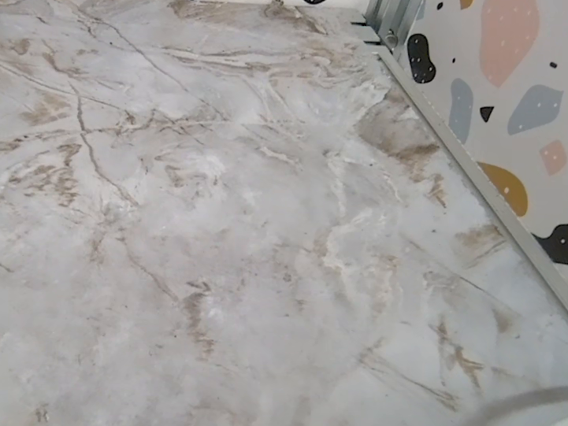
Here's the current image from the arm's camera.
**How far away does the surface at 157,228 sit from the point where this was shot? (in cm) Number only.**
23.2

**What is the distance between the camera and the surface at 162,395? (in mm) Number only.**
174

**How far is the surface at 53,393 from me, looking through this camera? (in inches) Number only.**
6.4

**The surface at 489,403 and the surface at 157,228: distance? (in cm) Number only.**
15.0

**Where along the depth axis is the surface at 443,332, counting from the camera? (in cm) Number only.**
23.1

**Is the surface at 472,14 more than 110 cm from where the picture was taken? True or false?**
false

